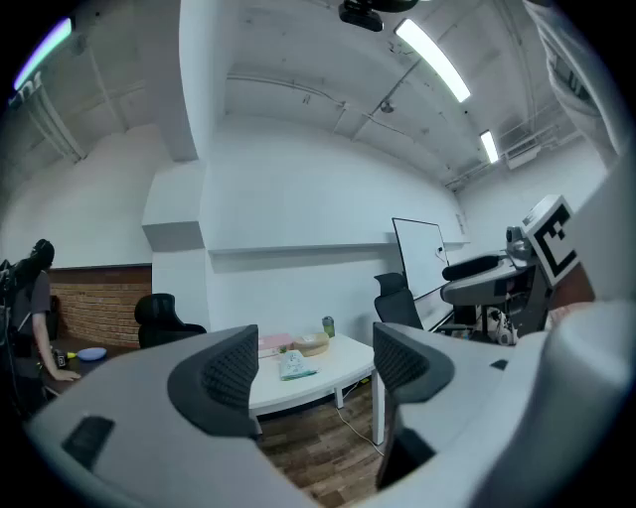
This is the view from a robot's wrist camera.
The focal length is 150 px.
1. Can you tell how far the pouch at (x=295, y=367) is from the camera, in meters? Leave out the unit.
0.61
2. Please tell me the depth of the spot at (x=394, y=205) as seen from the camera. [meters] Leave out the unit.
1.81
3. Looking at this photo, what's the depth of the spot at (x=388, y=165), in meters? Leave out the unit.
2.05
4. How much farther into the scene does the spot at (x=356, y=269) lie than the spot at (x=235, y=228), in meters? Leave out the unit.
0.55
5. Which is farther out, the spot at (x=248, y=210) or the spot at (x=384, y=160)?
spot at (x=384, y=160)
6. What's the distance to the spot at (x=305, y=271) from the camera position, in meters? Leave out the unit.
1.30
